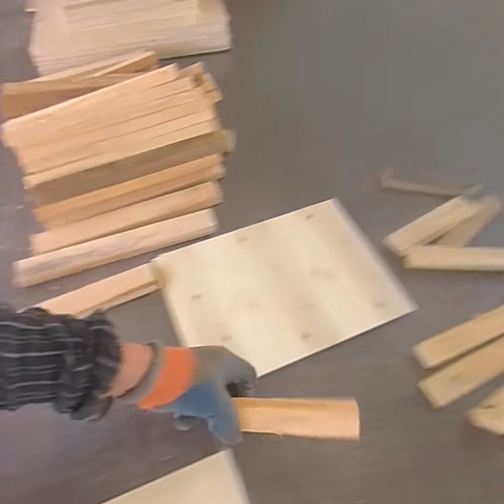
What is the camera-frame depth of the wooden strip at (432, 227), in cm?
66.5
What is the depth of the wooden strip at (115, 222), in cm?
66.7
